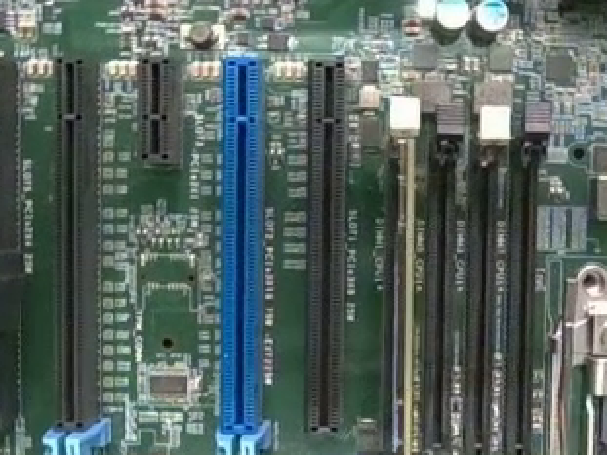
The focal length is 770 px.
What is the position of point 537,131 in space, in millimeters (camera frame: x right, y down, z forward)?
(53, -22, 170)

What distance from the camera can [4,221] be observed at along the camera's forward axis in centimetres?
19.4

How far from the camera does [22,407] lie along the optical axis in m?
0.20

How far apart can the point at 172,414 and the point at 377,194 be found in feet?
0.25

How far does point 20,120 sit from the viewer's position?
0.20 metres

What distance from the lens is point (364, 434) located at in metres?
0.19

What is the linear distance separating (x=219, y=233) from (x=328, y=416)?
0.173ft

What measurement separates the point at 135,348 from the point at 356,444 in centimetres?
6.1

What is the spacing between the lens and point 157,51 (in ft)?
0.64

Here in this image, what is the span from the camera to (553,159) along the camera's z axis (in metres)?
0.19

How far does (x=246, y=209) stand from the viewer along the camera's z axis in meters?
0.18

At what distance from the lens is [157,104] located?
189 millimetres

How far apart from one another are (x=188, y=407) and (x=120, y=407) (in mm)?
17

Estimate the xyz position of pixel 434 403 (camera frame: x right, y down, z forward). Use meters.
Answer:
(0.033, 0.044, 0.190)

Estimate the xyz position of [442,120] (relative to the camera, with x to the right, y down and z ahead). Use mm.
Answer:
(31, -24, 171)

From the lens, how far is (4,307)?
177 millimetres

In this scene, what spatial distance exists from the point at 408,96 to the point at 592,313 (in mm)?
70

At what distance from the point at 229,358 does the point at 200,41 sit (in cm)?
7.7
